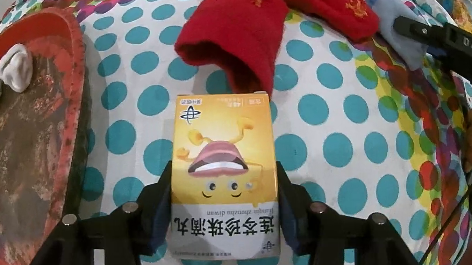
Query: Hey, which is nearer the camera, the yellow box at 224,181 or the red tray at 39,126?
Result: yellow box
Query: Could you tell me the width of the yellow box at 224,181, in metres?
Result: 0.049
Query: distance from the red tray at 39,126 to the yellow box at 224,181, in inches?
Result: 6.7
